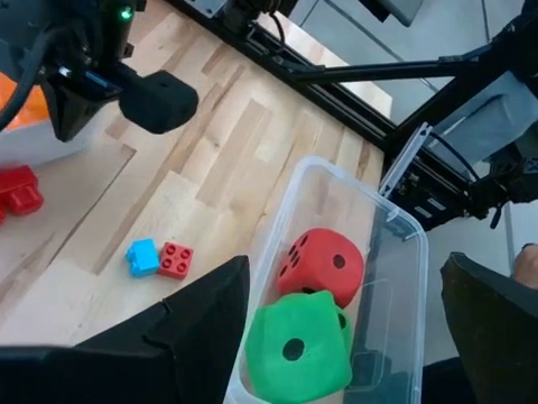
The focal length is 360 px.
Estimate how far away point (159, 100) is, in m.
0.28
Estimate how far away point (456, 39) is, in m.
3.46
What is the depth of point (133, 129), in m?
0.46
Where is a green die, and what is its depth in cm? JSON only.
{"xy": [297, 347], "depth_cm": 29.1}
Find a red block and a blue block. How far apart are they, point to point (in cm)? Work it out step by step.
Red block: pixel (175, 257), depth ≈ 39.8 cm
Blue block: pixel (142, 256), depth ≈ 36.8 cm
Offset across the image ≈ 2.3 cm
Depth offset = 39.8 - 36.8 = 3.0 cm
Distance = √(offset across the image² + depth offset²) = √(2.3² + 3.0²) = 3.8 cm
